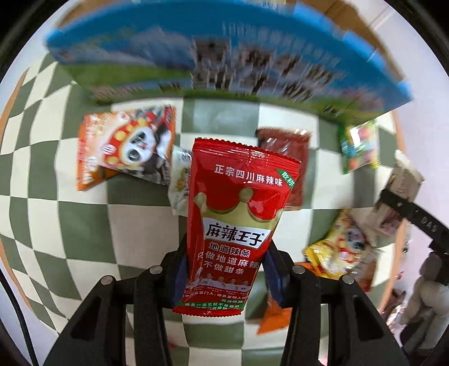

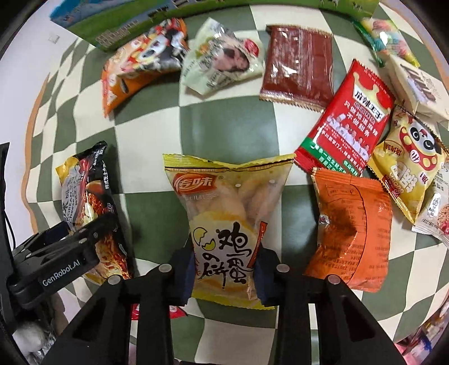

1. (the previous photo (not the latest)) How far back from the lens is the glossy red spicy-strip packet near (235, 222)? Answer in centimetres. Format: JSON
{"answer_cm": 8.2}
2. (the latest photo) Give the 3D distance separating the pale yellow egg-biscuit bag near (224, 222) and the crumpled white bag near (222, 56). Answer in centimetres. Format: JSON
{"answer_cm": 11.7}
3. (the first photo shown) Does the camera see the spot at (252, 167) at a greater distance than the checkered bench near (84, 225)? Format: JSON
{"answer": false}
